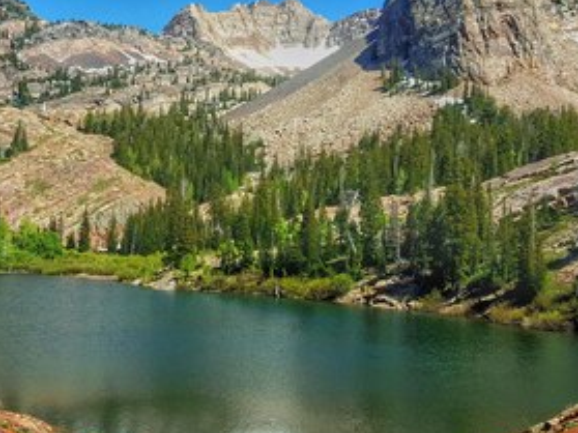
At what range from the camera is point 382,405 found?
2639 inches

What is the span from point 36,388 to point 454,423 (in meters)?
34.8

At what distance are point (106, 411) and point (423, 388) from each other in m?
29.1

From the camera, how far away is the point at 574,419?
34.2m

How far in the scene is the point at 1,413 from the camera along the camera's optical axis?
157ft

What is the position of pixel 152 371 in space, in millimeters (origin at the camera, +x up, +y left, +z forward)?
(-15018, 13285, 77014)

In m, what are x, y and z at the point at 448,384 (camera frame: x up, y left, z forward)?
(-15.74, -14.84, 76.73)

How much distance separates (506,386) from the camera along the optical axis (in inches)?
3010

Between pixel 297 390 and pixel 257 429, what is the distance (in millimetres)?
13402

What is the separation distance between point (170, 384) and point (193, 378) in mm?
3339

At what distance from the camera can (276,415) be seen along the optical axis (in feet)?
206

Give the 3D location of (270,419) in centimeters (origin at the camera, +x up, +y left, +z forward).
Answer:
(-1545, 151, 6137)

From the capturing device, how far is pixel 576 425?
32.3m

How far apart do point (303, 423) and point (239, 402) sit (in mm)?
7569

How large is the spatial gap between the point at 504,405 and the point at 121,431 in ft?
105

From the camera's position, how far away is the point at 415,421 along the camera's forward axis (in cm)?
6180

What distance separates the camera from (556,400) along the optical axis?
2774 inches

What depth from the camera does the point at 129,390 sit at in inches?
2712
